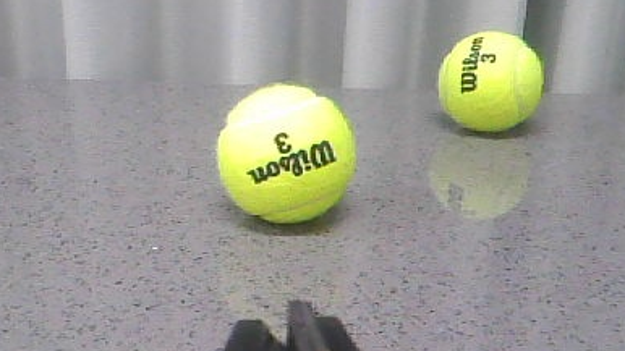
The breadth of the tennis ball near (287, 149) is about 6.4 cm.
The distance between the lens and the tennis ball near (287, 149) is 36.3 cm.
